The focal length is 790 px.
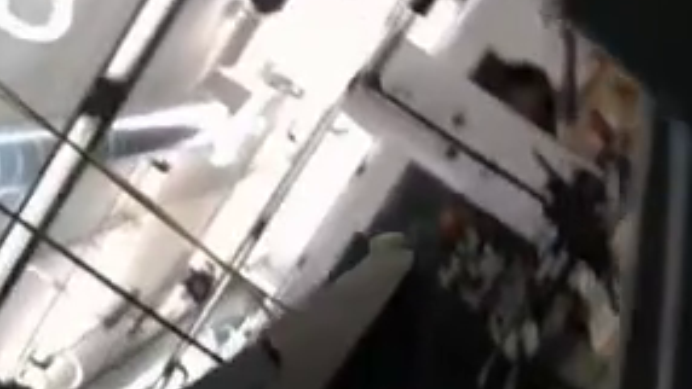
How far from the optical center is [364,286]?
88 mm

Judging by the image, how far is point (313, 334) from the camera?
7.7 cm

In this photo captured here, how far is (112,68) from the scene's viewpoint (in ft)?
7.909

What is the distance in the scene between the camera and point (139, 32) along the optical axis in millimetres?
2380

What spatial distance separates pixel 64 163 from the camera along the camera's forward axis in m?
2.409
